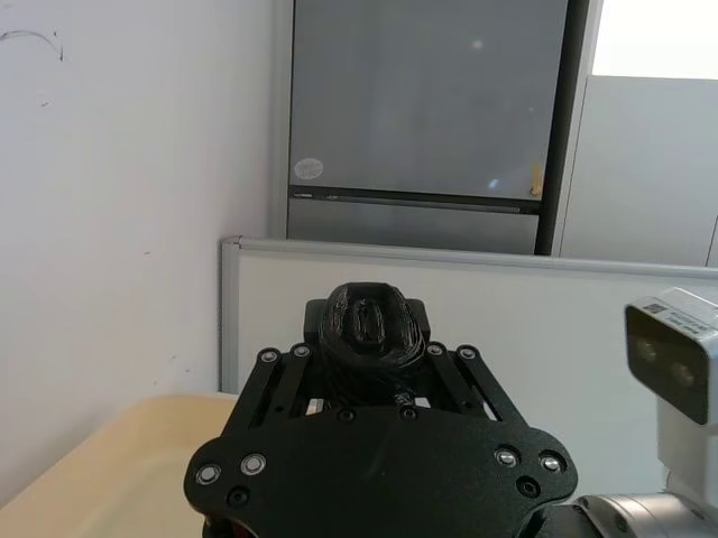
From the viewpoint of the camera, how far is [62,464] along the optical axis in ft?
1.288

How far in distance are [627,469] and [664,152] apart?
659 mm

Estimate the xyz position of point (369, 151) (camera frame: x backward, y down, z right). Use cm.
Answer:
(-100.3, -27.7, 2.3)

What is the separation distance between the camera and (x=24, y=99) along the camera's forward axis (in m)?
0.376

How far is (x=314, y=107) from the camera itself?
0.990m

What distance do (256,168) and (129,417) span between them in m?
0.599

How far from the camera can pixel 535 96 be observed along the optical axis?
97.0 centimetres

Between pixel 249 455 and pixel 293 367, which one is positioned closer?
pixel 249 455

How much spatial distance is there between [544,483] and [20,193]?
45.5 centimetres

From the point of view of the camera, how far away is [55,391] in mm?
434

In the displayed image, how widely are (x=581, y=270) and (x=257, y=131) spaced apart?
0.695 metres

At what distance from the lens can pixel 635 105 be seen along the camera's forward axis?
0.927 m

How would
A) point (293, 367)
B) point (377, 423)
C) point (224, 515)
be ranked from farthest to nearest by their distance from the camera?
point (293, 367)
point (377, 423)
point (224, 515)

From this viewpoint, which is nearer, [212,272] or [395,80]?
[212,272]

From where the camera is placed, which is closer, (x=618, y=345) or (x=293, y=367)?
(x=293, y=367)

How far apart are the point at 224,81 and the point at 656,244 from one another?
0.958 metres

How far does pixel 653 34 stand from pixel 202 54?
89.3 centimetres

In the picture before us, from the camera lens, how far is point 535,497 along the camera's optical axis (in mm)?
95

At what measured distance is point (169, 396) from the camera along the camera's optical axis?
20.53 inches

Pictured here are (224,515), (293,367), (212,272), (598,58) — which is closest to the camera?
(224,515)

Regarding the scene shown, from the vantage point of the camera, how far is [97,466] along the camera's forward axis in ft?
1.427

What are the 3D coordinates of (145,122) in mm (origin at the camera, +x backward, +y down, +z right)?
(-547, -189, -267)

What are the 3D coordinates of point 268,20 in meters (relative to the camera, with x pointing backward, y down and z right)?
(-0.938, -0.542, -0.194)
